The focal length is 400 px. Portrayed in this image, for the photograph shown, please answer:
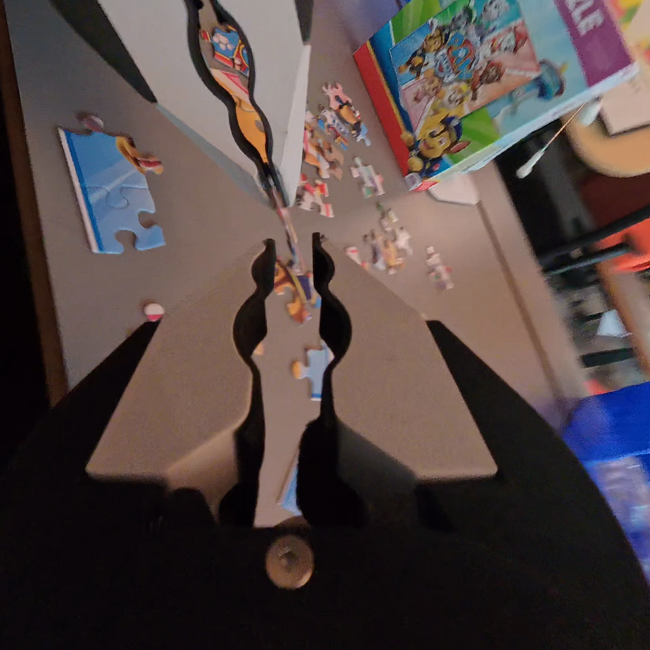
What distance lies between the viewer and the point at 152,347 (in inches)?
3.32

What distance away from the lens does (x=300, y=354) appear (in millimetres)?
264

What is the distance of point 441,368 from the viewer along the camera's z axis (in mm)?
86

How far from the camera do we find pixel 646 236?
1569 mm

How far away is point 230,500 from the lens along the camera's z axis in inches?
8.00

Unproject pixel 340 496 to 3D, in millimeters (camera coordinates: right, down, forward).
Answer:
(6, 91, 234)

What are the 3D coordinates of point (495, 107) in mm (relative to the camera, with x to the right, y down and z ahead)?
(162, -211, 381)

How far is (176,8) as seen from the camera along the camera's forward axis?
11.7 centimetres

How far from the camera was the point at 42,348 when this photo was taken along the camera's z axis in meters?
0.166

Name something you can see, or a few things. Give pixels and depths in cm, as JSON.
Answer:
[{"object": "puzzle box", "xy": [506, 44], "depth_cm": 36.1}]

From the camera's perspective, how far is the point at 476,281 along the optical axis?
51.6 centimetres
